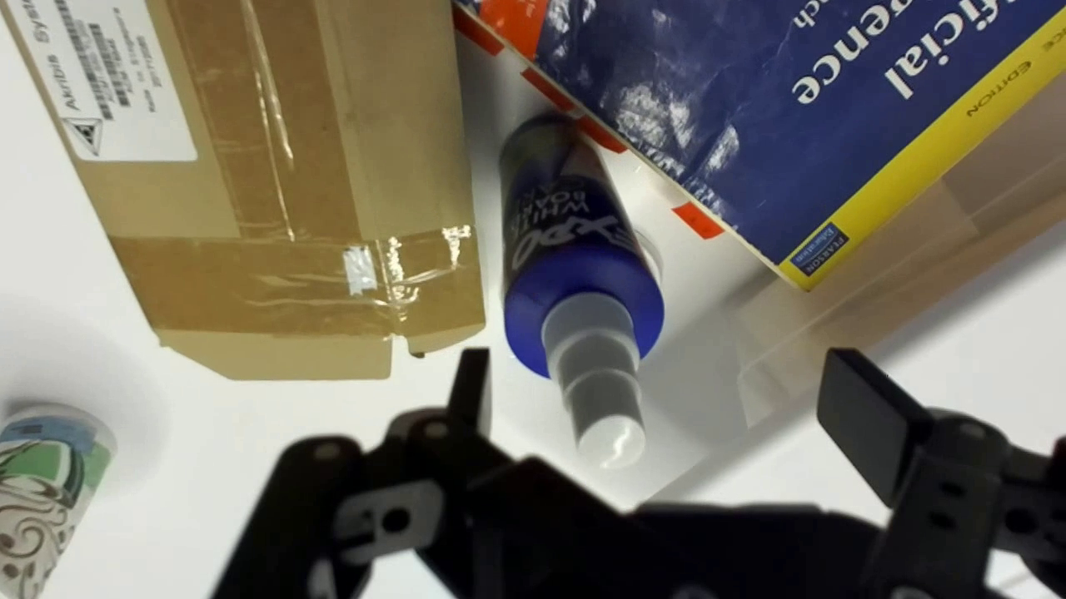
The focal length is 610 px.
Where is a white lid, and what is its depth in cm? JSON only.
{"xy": [586, 334], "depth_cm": 17.1}
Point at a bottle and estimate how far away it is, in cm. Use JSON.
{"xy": [583, 296], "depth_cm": 18.0}
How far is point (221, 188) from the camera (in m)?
0.242
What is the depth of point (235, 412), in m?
0.375
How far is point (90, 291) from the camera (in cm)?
31.9
